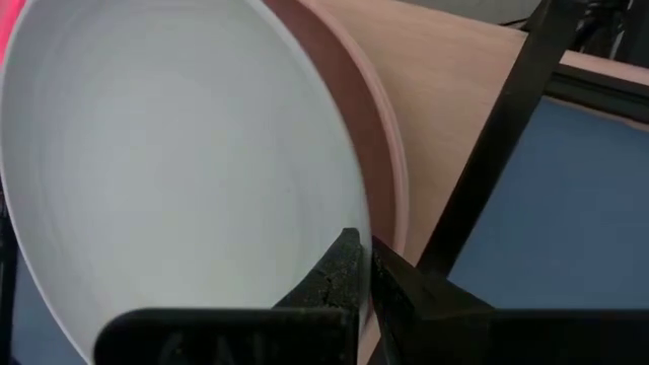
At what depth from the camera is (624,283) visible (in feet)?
0.80

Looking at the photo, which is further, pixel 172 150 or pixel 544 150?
pixel 544 150

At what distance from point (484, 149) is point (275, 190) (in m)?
0.08

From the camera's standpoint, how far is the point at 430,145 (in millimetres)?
150

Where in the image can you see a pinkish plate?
(380, 152)

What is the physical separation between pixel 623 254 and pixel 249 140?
0.28m

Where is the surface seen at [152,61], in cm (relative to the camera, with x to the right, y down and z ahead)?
(-7.5, -5.4, 14.1)

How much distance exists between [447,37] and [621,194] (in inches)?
7.93

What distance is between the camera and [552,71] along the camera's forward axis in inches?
4.09

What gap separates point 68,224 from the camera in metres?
0.17

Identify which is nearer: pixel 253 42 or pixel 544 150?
pixel 253 42

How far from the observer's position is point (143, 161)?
16.0 centimetres

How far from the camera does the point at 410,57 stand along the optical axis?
0.488 feet

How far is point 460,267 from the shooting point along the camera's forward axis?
29.0 centimetres

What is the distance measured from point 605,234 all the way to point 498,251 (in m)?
0.07

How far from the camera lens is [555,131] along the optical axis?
248 millimetres

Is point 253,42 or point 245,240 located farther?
point 245,240

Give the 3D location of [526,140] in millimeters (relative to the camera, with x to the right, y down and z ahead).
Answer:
(158, -35, 257)
